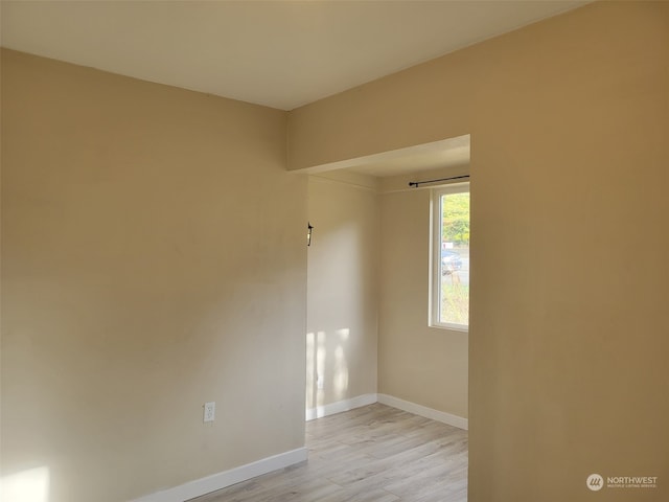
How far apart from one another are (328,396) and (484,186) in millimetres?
2916

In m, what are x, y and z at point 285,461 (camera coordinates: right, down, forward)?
(-0.33, 1.44, 3.25)

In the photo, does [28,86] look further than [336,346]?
No

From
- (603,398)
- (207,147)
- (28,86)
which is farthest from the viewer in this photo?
(207,147)

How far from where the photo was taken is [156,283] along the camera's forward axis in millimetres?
2705

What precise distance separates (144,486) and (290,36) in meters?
2.49

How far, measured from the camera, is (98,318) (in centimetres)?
251

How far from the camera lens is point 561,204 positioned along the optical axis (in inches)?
74.1

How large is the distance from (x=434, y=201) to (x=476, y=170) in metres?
2.27

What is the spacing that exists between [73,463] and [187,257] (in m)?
1.21

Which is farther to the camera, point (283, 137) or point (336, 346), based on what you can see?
point (336, 346)

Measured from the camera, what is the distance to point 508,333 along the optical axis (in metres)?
2.04

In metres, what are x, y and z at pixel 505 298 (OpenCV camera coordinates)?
(0.74, 0.21, 2.06)

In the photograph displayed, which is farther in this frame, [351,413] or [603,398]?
[351,413]

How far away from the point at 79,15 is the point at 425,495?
3066mm

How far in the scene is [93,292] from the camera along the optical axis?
98.1 inches

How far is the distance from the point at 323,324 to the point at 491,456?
96.5 inches

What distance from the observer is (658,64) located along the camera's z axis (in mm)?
1647

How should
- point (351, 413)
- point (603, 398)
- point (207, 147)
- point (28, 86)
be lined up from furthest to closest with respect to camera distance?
point (351, 413)
point (207, 147)
point (28, 86)
point (603, 398)

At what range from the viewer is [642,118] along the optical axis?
1681mm

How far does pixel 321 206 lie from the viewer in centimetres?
438

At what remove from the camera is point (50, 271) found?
7.75 feet

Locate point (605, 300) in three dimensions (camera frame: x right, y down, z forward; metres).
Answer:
(1.01, 0.18, 1.76)
